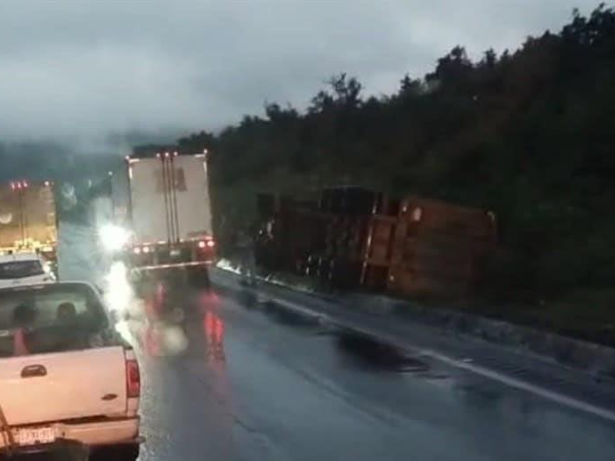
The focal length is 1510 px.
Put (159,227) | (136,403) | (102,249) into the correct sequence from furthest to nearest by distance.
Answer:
1. (102,249)
2. (159,227)
3. (136,403)

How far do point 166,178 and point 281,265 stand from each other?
13.3ft

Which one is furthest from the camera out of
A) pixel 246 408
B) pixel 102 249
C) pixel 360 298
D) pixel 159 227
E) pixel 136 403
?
pixel 102 249

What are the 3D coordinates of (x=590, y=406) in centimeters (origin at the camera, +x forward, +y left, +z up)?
(1415, -265, -164)

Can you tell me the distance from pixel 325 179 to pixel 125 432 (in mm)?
54928

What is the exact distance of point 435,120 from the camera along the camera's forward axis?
58.1m

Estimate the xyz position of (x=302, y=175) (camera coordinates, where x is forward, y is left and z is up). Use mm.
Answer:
(76750, 271, 2778)

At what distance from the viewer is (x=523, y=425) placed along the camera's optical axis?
520 inches

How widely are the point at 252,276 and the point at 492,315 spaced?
60.2ft

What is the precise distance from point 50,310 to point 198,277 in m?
24.7

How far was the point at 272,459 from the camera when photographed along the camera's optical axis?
12.0m

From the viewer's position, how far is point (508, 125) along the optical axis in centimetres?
4571

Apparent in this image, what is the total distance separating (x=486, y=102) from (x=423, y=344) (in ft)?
114

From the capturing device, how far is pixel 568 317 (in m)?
21.7

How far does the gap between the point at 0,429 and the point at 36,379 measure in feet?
1.45

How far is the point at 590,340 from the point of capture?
18234 mm

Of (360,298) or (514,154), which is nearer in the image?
(360,298)

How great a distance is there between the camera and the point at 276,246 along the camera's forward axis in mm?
40965

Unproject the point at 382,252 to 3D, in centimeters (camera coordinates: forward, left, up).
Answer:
(2991, -148, -43)

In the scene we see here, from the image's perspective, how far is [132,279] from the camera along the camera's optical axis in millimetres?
41542

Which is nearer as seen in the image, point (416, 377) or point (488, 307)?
point (416, 377)

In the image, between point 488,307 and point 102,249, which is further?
point 102,249

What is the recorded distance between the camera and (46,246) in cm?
5006
